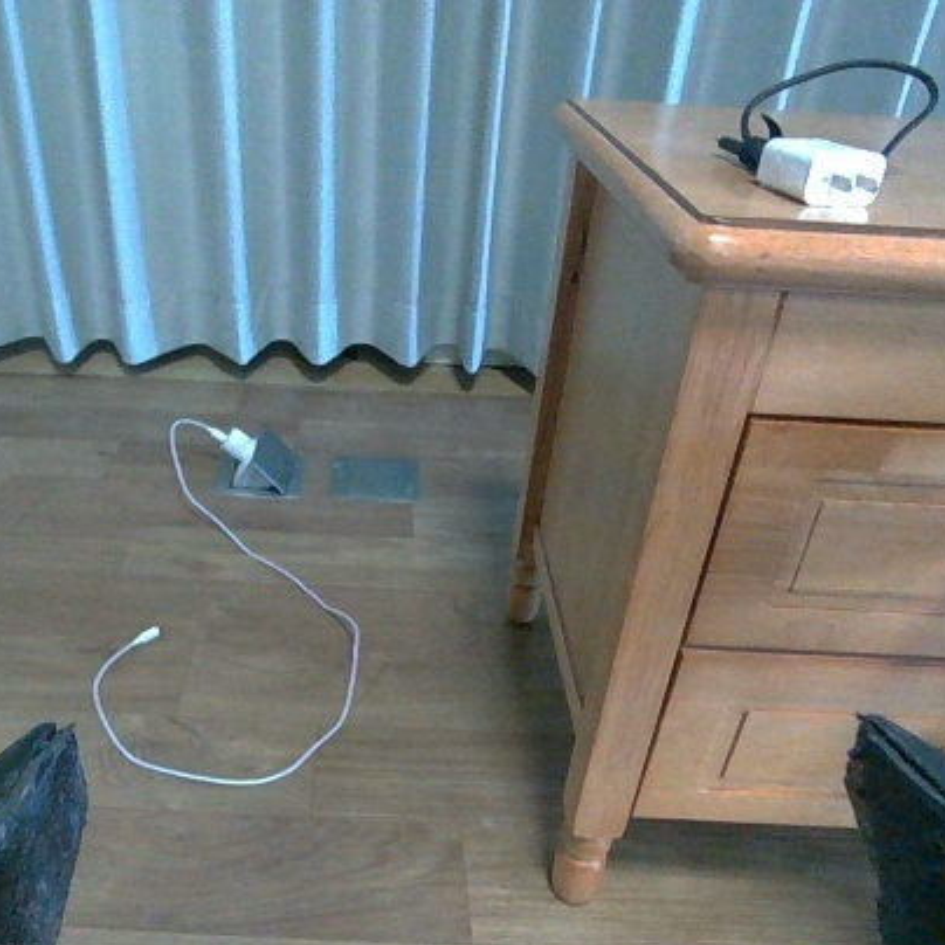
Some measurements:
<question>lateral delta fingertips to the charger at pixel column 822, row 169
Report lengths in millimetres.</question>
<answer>205 mm right, more or less.</answer>
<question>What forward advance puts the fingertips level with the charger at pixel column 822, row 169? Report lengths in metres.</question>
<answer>It's 0.386 m.</answer>
